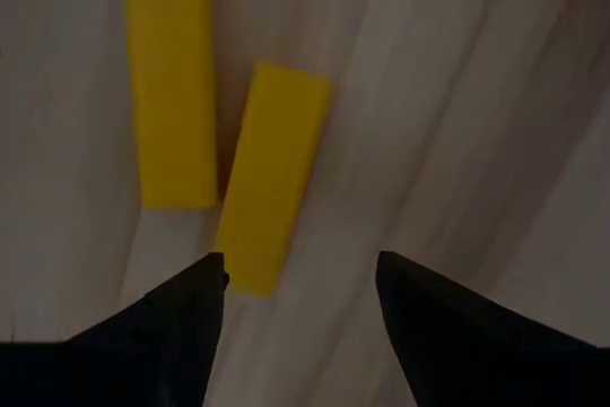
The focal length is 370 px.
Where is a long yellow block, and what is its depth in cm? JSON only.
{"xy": [289, 95], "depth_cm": 10.8}
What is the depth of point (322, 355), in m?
0.152
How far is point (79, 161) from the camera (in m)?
0.129
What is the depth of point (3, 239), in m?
0.138
